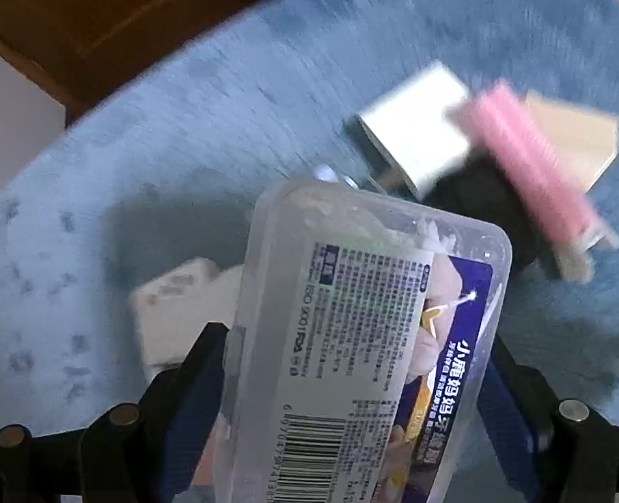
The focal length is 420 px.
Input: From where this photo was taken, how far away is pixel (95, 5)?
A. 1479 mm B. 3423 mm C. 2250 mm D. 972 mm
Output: D.
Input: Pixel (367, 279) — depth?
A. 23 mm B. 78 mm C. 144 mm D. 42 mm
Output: B.
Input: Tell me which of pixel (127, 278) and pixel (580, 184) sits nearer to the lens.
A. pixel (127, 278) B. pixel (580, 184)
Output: B.
